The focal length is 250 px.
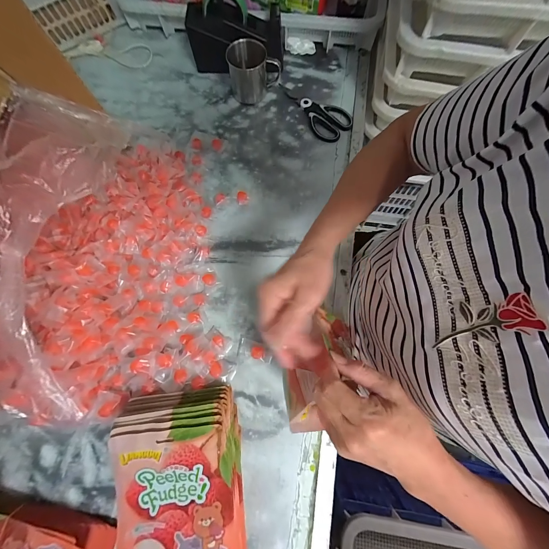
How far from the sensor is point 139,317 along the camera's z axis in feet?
1.359

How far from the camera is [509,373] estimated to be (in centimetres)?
18.0

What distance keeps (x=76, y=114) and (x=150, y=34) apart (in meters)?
0.402

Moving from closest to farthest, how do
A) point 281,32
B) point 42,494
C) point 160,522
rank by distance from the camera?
point 160,522
point 42,494
point 281,32

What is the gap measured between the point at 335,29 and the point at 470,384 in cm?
71.6

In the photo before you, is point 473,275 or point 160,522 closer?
point 473,275

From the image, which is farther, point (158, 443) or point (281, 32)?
point (281, 32)

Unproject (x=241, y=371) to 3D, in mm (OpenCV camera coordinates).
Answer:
(-54, 159, 408)

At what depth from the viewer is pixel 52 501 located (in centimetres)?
37.1

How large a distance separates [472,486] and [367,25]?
0.782 meters

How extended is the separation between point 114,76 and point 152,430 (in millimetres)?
767

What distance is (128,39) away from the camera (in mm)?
625

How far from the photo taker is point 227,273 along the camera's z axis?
460mm

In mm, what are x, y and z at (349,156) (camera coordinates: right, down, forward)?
(155, -246, 518)

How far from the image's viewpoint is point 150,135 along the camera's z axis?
50.0cm

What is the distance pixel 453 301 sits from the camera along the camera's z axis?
8.74 inches

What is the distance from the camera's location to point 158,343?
405 millimetres

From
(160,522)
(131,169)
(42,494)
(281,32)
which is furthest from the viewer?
(281,32)

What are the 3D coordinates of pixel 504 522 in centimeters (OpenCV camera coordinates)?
(18.9, 20.4, 20.6)

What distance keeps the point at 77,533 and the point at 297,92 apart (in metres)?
0.857

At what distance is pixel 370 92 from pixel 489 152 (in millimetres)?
462

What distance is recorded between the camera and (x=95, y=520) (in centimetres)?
35.5

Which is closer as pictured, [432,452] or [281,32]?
[432,452]
